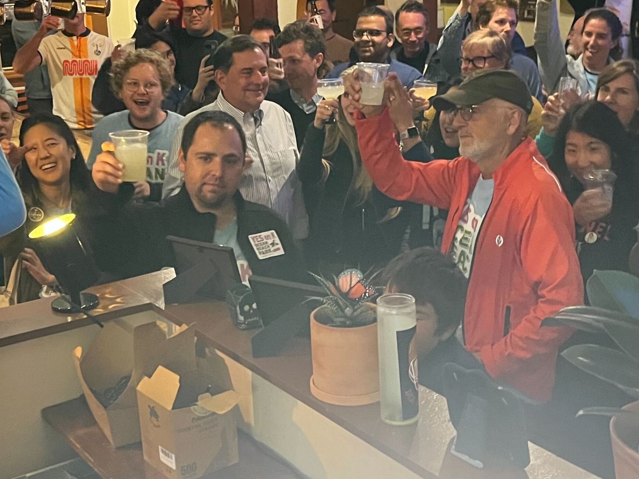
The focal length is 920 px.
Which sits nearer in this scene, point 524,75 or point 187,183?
point 187,183

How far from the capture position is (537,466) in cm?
140

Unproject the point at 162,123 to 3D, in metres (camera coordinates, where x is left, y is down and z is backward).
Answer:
(0.55, -0.41, -3.20)

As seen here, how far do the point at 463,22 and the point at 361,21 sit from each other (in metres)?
0.66

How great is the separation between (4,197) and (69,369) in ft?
3.57

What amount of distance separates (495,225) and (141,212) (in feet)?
3.81

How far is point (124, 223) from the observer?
2.55 m

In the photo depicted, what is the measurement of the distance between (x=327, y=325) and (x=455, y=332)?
1.05 feet

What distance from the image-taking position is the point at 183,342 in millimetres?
1905

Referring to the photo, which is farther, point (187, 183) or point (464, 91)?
point (187, 183)

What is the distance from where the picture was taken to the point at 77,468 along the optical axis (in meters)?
2.25

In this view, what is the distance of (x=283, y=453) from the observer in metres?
1.92

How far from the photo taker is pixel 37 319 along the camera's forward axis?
2.22m

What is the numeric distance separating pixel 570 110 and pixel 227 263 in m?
1.16

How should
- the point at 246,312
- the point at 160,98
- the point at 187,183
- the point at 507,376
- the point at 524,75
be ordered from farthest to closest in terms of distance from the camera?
the point at 524,75 → the point at 160,98 → the point at 187,183 → the point at 246,312 → the point at 507,376

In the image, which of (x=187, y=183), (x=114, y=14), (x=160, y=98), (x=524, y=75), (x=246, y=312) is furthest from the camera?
(x=114, y=14)

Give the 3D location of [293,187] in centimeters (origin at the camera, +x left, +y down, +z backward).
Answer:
(9, -17, -301)

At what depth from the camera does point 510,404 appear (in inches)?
52.9

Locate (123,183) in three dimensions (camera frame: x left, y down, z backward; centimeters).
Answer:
(56, -16, -260)

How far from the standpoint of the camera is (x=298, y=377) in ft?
5.52

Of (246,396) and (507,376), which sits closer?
(507,376)

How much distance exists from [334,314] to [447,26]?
11.0 feet

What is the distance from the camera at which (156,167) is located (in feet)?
9.67
